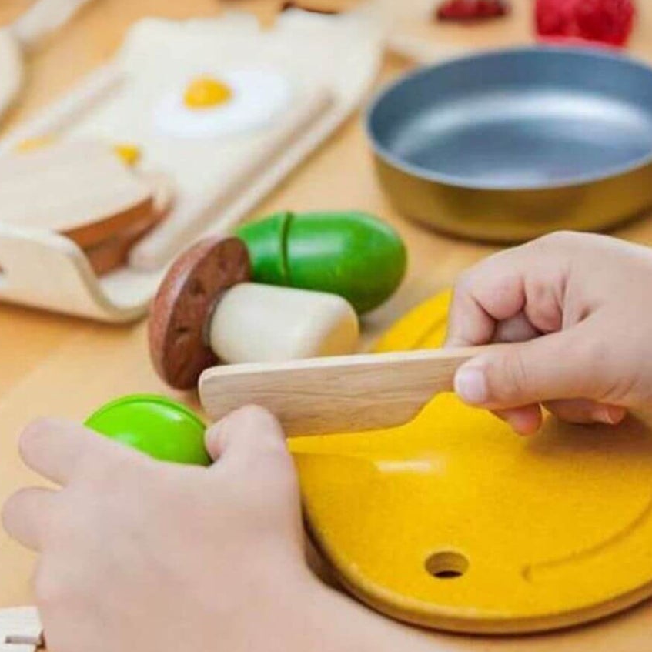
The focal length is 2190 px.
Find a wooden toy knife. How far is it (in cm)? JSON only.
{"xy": [334, 389], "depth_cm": 57.2}
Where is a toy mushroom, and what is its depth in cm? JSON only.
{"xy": [238, 315], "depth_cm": 61.2}
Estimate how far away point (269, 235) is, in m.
0.639
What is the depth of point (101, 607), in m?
0.536
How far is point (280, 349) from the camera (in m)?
0.600
